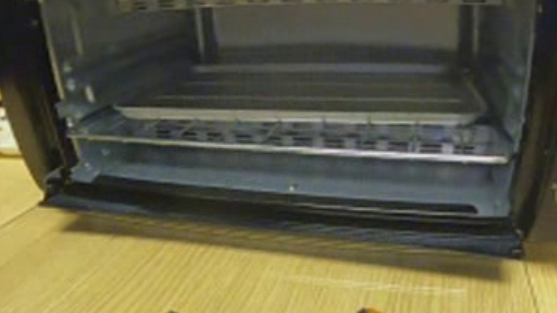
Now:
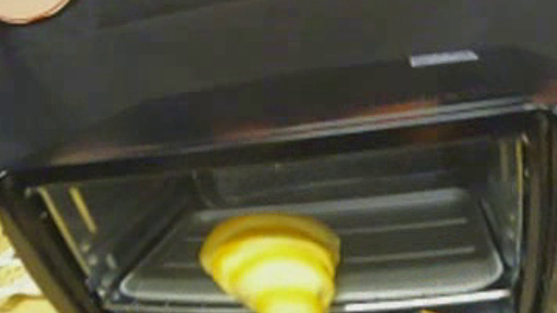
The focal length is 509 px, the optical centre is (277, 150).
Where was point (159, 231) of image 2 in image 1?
[147, 73]
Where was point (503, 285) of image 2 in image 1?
[500, 154]
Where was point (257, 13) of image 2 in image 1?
out of view
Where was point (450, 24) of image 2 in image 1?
out of view
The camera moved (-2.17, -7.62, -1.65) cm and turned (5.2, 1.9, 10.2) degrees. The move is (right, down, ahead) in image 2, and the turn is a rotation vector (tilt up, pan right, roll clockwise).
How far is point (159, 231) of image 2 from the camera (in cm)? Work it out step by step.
In image 1: (147, 73)
Lens distortion: too large to triangulate
Depth by eye ≈ 37.9 cm
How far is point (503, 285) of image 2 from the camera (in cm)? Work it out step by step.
In image 1: (500, 154)
Lens distortion: too large to triangulate
Depth by eye ≈ 24.8 cm
